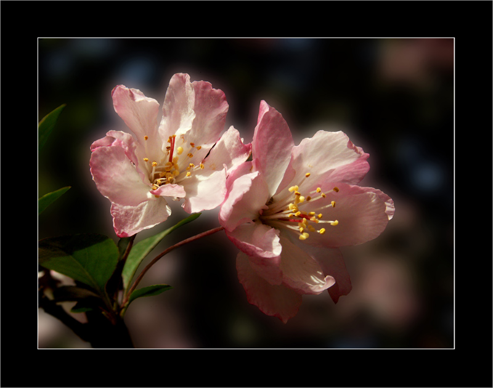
What does the pink flower at pixel [299, 214] measure across, in mm? Just the number. Answer: 44
Hey, how wide's the stamen cluster at pixel [297, 212], in mm? Just the number. Answer: 13
What's the span of the pink petal at pixel [271, 146] along its longest direction, in mm? Just the number. Answer: 21
